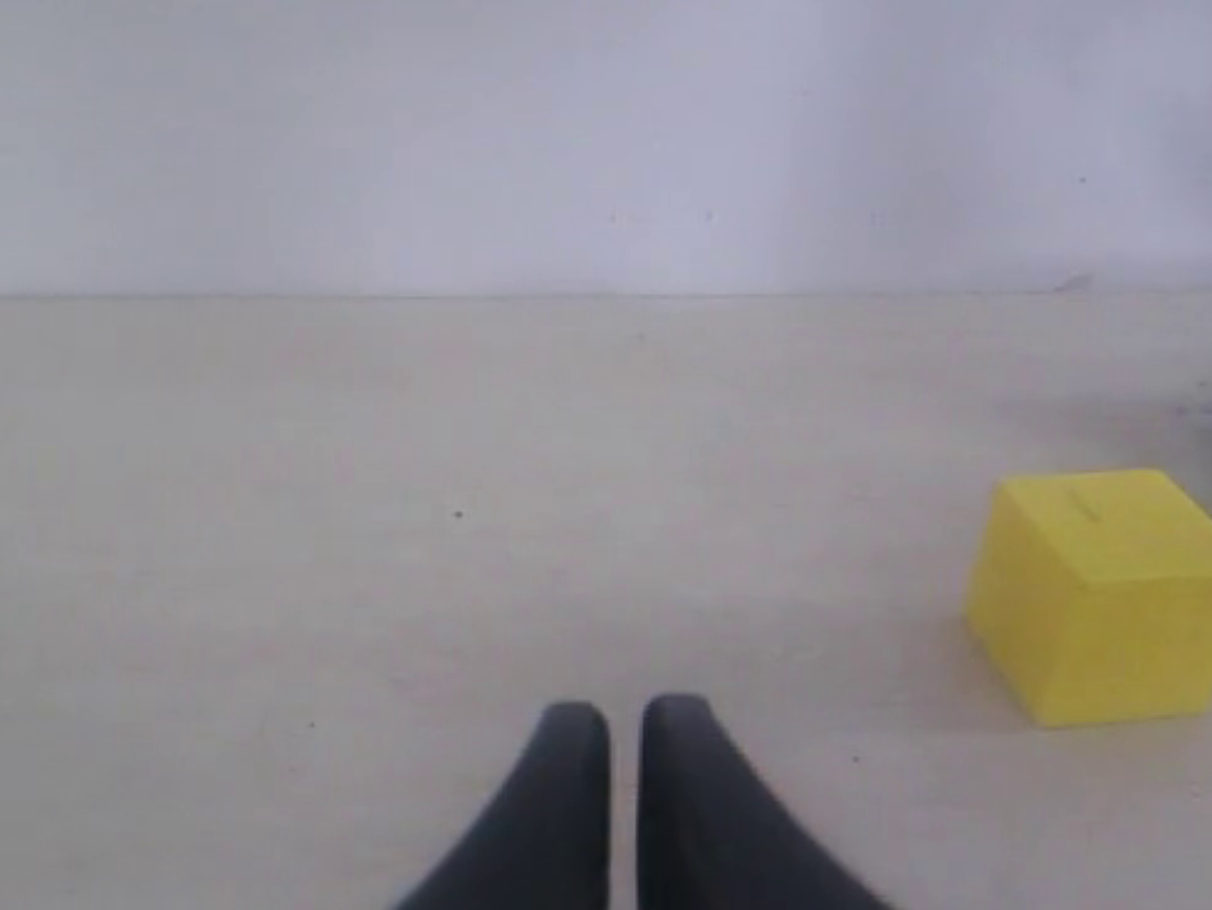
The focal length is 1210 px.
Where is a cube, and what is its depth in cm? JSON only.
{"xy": [1111, 594], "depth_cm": 36.5}
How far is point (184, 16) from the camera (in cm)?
57.3
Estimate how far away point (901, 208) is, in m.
0.671
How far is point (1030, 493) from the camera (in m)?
0.401
